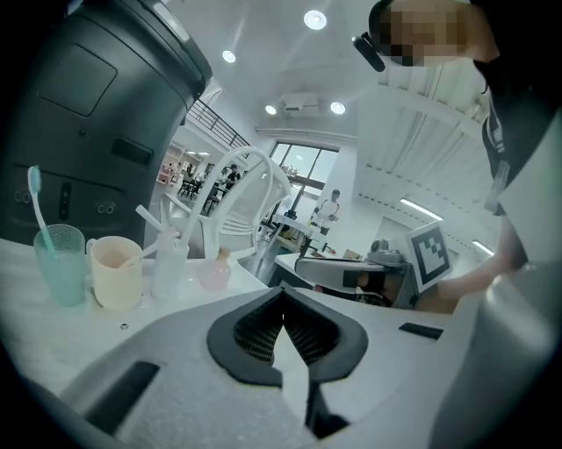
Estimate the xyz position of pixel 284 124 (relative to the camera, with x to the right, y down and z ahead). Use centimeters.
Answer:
(18.3, -446.3, 520.2)

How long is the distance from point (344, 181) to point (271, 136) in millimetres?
4283

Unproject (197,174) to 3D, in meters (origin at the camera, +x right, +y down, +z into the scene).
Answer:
(-3.559, -2.084, 4.894)

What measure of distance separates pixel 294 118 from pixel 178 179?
215.15 inches

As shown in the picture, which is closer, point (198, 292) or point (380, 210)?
point (198, 292)

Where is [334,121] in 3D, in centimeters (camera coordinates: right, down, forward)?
(205.0, -392.7, 416.3)

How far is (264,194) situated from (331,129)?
574.0cm

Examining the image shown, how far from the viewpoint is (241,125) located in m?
5.22

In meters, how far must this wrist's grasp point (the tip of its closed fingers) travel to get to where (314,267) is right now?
0.05

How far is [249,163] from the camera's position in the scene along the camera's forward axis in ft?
19.83

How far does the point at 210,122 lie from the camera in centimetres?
414.6

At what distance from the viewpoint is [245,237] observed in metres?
0.79

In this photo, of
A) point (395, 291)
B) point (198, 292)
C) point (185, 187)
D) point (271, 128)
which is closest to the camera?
point (395, 291)

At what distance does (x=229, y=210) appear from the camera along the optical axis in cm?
52.9

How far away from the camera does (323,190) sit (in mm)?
4763

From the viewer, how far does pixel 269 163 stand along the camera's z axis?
0.31 m

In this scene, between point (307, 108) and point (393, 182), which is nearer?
point (393, 182)

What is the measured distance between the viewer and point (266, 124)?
5586 millimetres

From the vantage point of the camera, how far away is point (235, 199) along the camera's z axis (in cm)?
51.4

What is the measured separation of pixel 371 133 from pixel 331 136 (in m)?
3.60

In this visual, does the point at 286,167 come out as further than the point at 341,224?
Yes

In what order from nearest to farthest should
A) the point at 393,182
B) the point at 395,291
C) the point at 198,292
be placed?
1. the point at 395,291
2. the point at 198,292
3. the point at 393,182

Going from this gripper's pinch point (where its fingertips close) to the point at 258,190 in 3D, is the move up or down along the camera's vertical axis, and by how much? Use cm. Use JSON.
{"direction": "up", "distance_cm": 20.2}

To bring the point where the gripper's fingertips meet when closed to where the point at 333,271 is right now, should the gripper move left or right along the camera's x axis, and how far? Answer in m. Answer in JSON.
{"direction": "right", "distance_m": 0.050}

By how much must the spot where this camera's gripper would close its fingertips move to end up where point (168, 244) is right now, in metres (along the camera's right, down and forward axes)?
(-0.161, -0.024, 0.036)

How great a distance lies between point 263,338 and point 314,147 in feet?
21.49

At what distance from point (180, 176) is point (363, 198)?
6.72 meters
